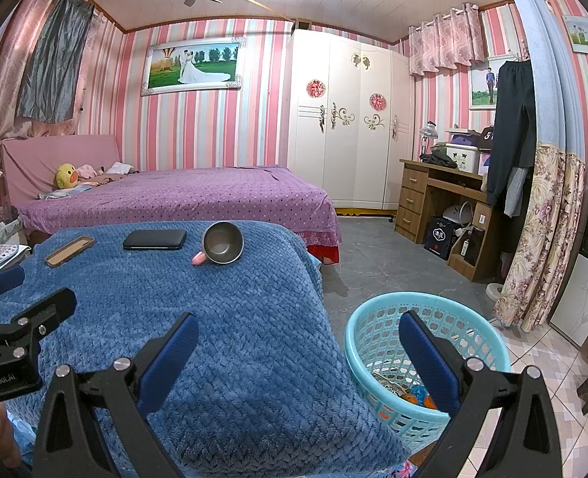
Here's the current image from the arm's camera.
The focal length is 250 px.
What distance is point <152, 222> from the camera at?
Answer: about 0.59 meters
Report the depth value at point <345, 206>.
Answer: about 2.78 meters
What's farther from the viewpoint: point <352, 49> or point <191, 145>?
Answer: point <191, 145>
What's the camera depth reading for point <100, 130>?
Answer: about 2.12 meters
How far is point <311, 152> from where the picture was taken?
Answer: about 2.48 meters
